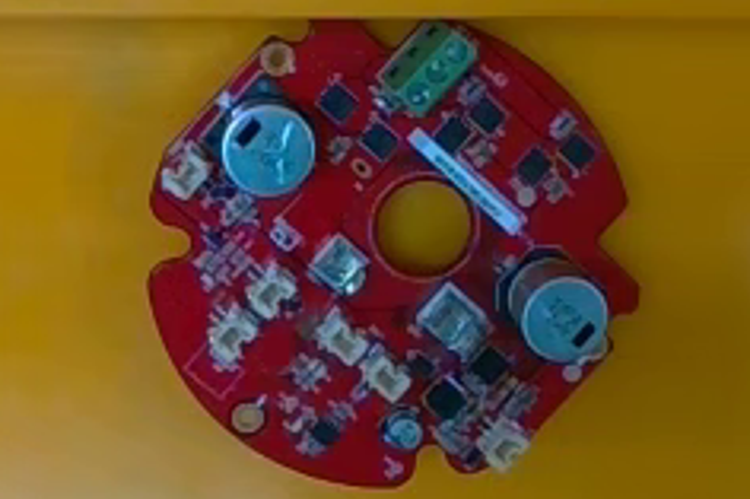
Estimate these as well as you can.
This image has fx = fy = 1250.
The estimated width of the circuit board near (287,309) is 9.1 centimetres.
